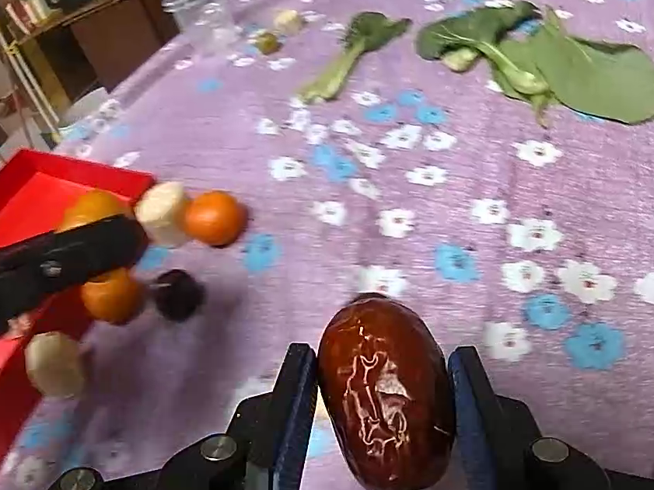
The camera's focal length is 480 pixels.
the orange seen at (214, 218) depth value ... 26 centimetres
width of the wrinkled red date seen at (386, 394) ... 3 centimetres
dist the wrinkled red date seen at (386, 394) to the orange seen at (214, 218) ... 19 centimetres
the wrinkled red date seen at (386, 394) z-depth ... 10 centimetres
